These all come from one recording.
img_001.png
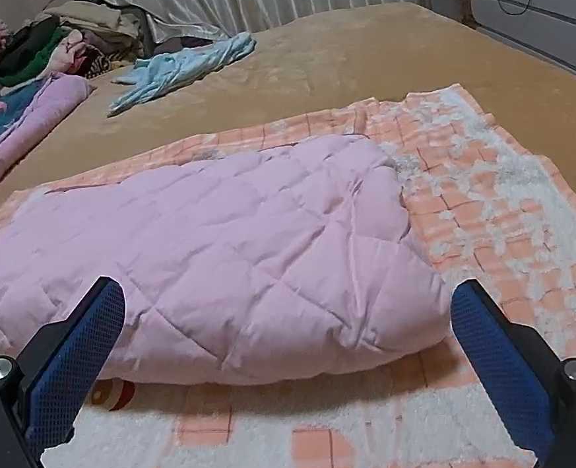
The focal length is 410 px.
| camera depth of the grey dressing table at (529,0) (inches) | 51 |
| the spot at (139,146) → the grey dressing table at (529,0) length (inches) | 65 |
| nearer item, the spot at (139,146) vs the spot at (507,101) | spot at (507,101) |
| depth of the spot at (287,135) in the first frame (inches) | 26 |
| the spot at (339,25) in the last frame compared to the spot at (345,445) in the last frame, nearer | spot at (345,445) in the last frame |
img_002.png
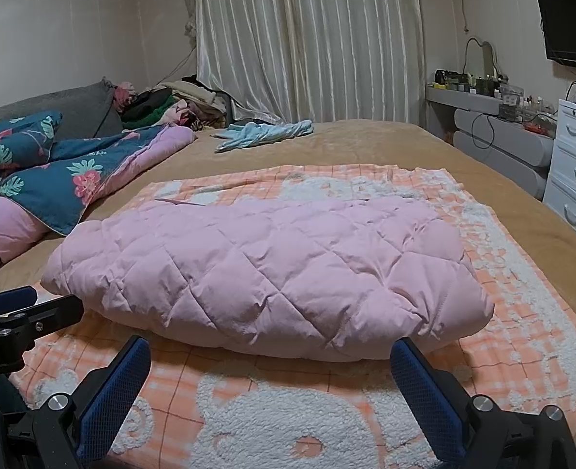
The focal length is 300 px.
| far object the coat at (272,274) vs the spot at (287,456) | coat at (272,274) |
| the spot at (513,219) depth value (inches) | 21 |
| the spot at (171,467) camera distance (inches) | 9 |
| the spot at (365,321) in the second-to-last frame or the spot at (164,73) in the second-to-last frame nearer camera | spot at (365,321) in the second-to-last frame |
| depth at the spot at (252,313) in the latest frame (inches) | 11 |
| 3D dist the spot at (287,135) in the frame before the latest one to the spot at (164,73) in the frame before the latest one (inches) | 28 |
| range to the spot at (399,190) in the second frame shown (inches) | 27 |
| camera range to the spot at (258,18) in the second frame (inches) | 91 |
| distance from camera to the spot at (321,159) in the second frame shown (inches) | 40 |
